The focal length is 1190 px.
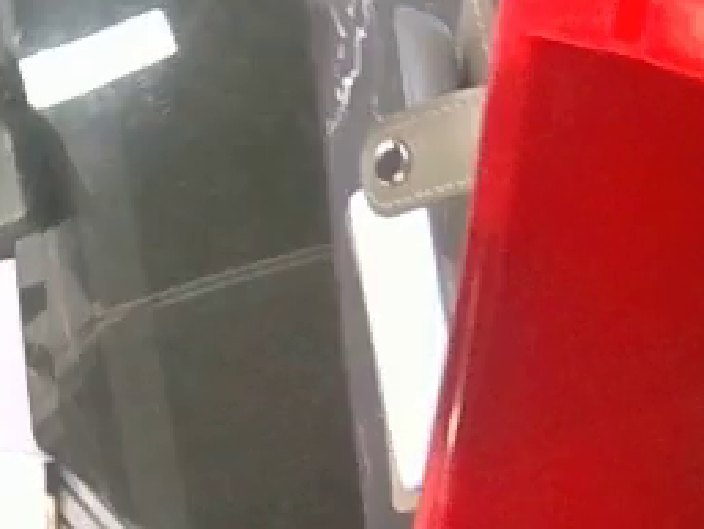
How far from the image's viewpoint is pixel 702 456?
0.747 feet

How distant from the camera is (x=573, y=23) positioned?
0.179 m

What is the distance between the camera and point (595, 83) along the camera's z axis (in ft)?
0.645

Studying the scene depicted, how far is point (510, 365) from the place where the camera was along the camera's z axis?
0.669ft

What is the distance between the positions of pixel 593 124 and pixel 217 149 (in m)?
0.062

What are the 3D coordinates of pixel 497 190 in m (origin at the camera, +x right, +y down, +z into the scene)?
(0.024, -0.012, 0.197)

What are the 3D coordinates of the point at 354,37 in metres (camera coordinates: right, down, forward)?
(0.002, -0.085, 0.470)

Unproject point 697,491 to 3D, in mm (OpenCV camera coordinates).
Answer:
(69, 45, 228)

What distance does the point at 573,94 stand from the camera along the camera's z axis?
19.6 centimetres

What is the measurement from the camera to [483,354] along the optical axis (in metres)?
0.201

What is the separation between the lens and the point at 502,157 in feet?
0.644

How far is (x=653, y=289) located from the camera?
213 millimetres

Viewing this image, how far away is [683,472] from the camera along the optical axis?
0.226 m
